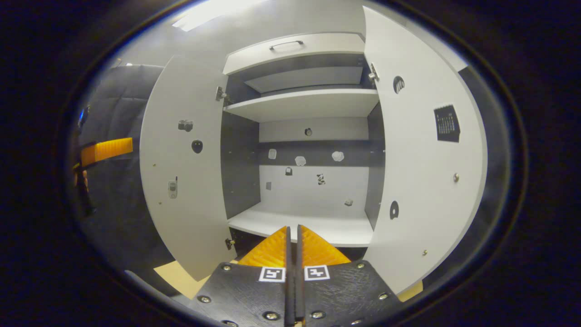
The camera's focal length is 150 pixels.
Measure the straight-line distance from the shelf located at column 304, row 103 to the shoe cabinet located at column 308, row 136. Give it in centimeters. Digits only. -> 19.8
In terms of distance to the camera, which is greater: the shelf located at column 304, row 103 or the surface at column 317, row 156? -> surface at column 317, row 156
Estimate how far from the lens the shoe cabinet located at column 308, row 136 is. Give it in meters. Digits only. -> 0.556
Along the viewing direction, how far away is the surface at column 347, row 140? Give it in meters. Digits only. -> 0.508
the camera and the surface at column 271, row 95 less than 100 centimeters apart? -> Yes
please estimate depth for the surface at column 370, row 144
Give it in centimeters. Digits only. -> 47.1
